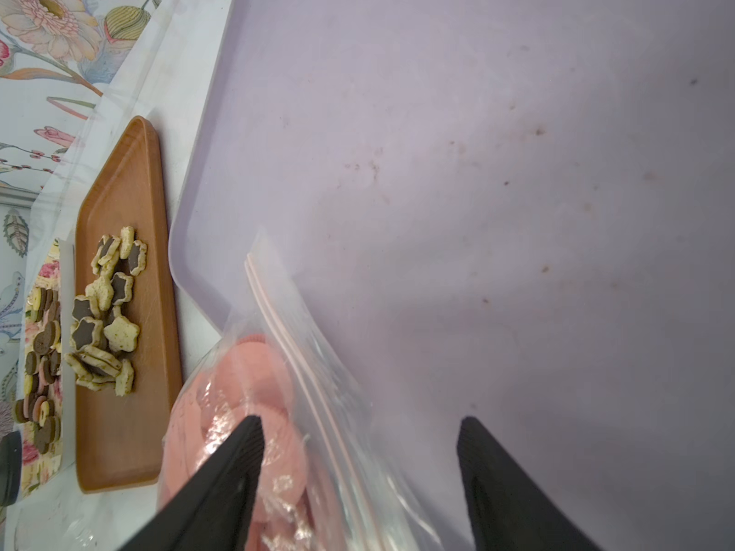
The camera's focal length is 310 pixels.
[INFO] farther one between the tray at 502,191 and point 276,202: Point 276,202
[INFO] point 136,191 depth estimate: 30.7 centimeters
[INFO] nearer of point 115,389 and point 619,151: Point 619,151
[INFO] point 607,76 distance from viewpoint: 9.4 centimeters
